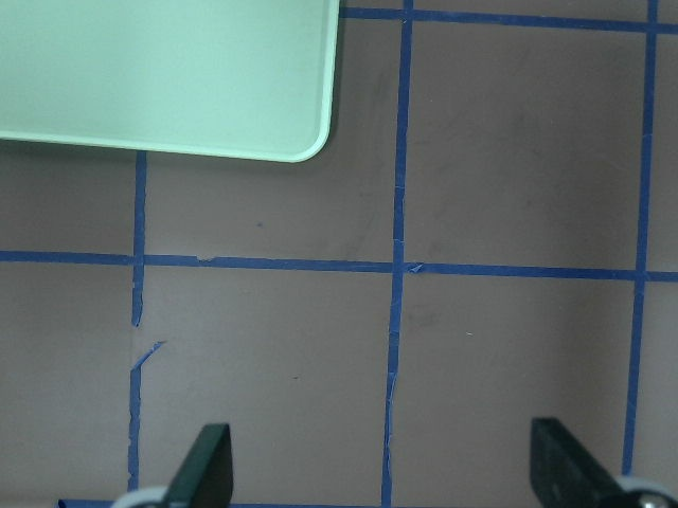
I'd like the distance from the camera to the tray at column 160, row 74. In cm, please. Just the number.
45.2

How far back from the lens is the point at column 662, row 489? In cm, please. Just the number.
48.7

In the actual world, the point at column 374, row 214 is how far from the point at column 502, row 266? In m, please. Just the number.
0.133

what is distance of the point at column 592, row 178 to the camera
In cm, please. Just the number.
47.0

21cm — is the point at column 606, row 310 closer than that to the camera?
No

